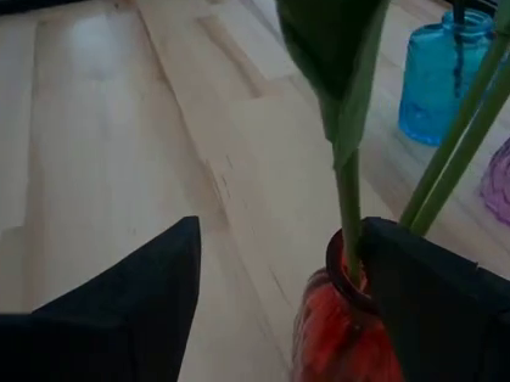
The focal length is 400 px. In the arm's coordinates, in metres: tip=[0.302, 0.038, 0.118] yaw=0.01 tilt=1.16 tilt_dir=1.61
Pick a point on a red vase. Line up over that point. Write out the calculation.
Red vase: at (354, 353)
Where the gripper would land: (286, 231)
Gap right in the image ≈ 0.020 m
Gap up in the image ≈ -0.018 m
Image right, in the arm's axes = (cos(yaw), sin(yaw)) = (cos(0.01), sin(0.01)) = (1.000, 0.010)
Image up, in the arm's axes = (-sin(yaw), cos(yaw)) = (-0.010, 1.000)
Move = gap right × image right + gap up × image up = 0.020 × (1.000, 0.010) + (-0.018) × (-0.010, 1.000) = (0.020, -0.018) m
New position = tip + move = (0.302, 0.038) + (0.020, -0.018) = (0.322, 0.020) m
Distance to move = √(0.020² + (-0.018)²) = 0.027 m
Already lined up (within 0.02 m)? 0.027 ≥ 0.02, so no
